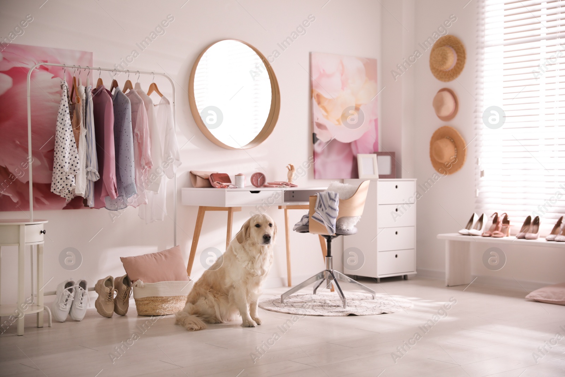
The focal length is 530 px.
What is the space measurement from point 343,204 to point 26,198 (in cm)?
226

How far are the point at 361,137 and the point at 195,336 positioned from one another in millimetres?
3073

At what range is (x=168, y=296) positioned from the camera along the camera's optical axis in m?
3.70

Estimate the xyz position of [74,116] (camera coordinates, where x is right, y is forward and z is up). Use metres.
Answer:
(-1.41, 3.61, 0.49)

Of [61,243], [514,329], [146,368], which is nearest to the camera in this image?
[146,368]

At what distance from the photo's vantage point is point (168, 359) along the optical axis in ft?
8.66

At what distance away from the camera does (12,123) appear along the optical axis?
11.8ft

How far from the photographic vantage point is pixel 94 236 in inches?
155

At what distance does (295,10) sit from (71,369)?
150 inches

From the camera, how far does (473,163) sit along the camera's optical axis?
510 cm

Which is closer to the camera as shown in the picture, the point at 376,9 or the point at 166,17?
the point at 166,17

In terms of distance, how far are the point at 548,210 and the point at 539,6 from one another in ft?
5.83

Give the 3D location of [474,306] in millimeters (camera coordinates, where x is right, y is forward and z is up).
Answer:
(1418, 3916, -867)

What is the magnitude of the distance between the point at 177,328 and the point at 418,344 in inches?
57.6

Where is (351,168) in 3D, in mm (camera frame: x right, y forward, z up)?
(699, 5402, 201)

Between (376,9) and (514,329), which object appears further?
(376,9)

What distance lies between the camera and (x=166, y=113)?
400cm

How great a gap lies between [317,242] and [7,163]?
2852 mm

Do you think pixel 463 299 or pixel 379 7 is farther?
pixel 379 7

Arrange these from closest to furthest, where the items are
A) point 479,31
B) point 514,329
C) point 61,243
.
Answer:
point 514,329, point 61,243, point 479,31

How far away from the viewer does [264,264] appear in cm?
332

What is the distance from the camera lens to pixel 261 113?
493 cm

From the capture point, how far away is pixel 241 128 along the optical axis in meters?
4.79
